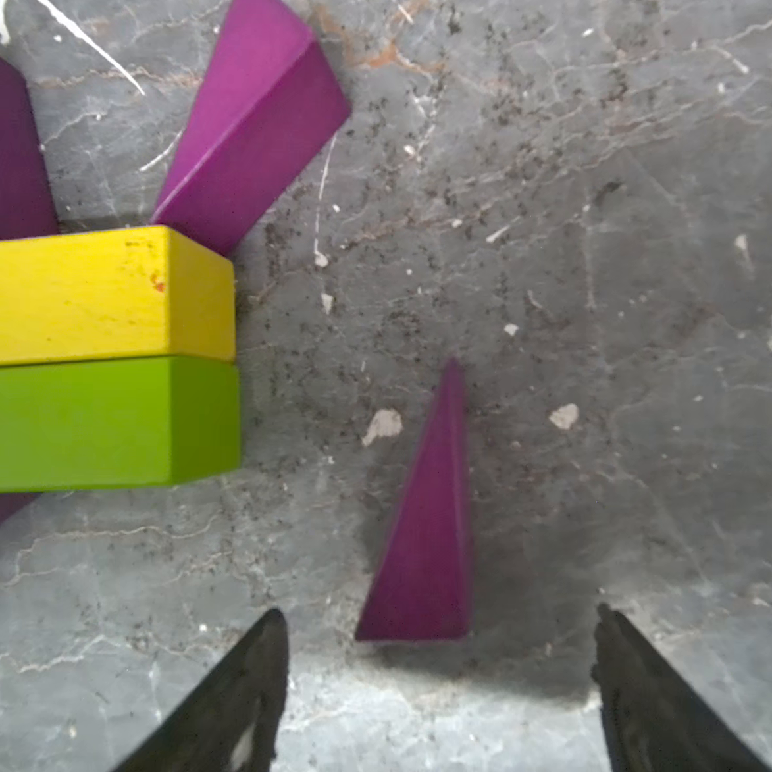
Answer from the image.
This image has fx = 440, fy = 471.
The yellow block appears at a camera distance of 10.6cm.
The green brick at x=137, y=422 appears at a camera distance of 10.4cm.
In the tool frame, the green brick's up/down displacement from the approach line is 3.2cm up.
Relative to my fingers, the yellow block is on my left.
